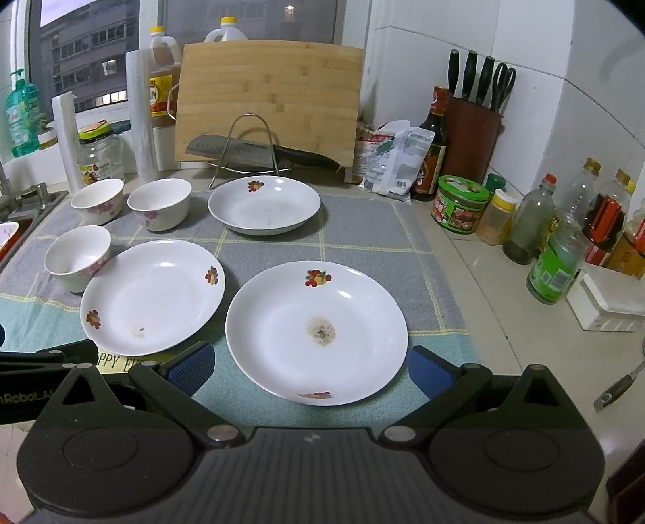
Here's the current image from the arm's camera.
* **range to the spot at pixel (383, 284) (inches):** 15
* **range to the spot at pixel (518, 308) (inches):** 15
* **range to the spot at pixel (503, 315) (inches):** 14
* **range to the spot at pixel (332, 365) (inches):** 11
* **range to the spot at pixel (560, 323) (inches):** 14
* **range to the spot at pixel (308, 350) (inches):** 12
